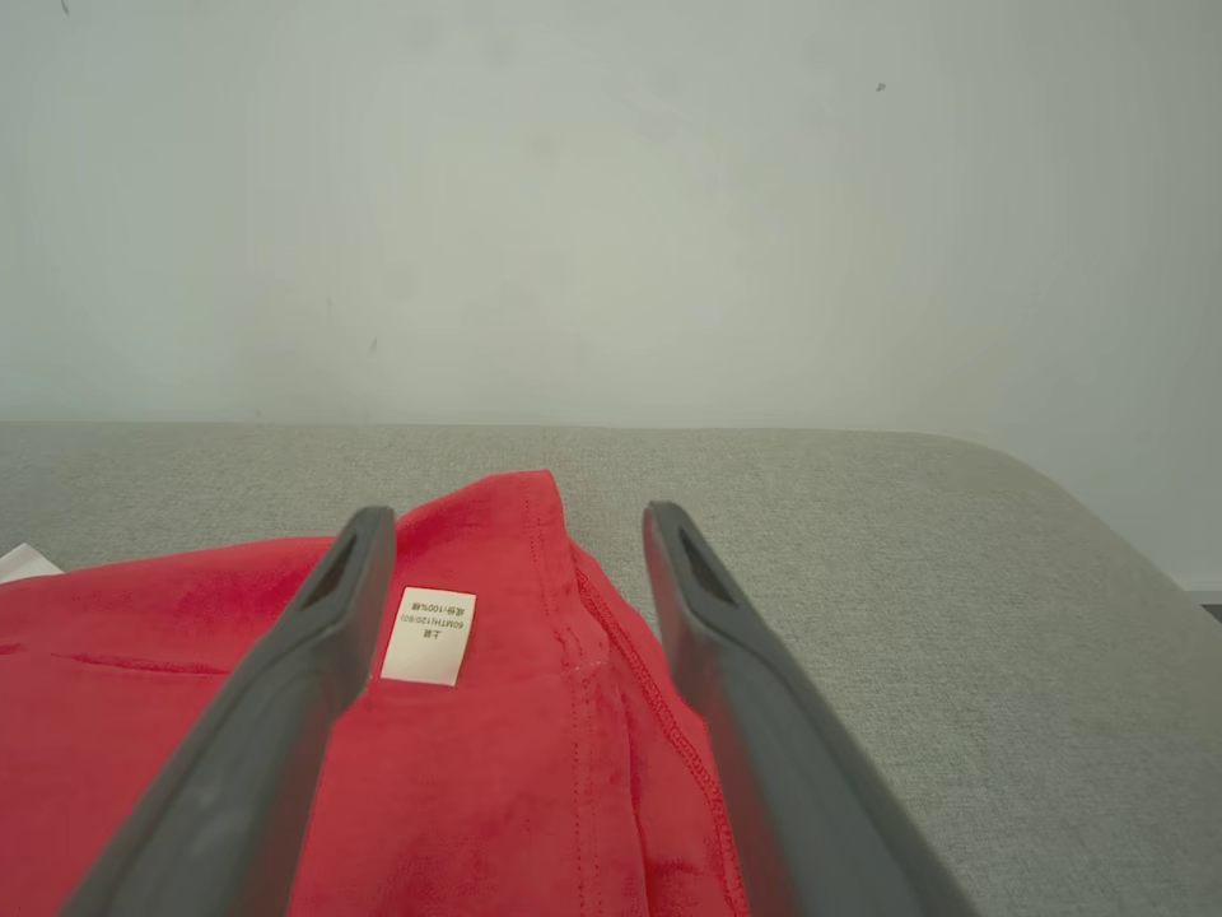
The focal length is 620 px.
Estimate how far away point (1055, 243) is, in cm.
49.5
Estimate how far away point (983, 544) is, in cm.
31.8
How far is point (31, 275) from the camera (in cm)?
51.0
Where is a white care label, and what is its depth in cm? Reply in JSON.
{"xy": [434, 613], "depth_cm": 21.5}
